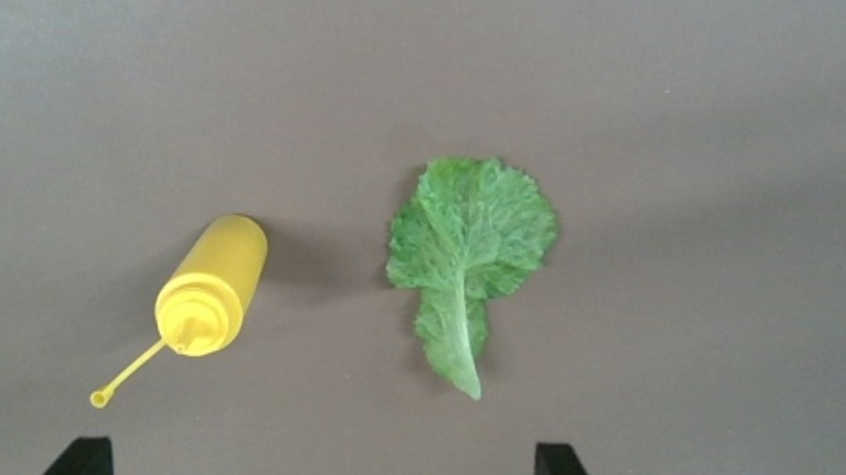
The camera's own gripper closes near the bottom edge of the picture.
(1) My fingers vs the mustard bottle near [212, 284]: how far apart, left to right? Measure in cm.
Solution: Left: 7.5 cm
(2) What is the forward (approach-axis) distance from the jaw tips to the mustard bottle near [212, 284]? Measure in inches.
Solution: About 8.7 in
